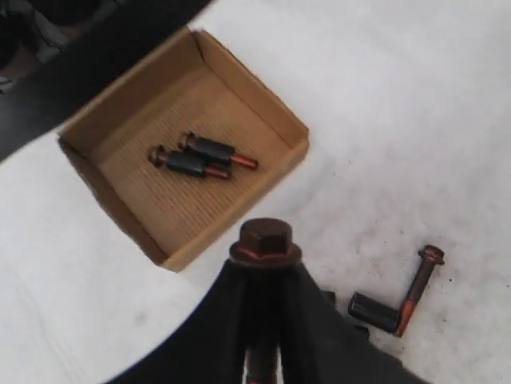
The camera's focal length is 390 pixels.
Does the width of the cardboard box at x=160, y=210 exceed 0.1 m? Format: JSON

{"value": true}

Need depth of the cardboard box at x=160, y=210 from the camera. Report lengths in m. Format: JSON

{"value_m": 0.350}

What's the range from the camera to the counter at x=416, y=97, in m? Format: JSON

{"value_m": 0.367}

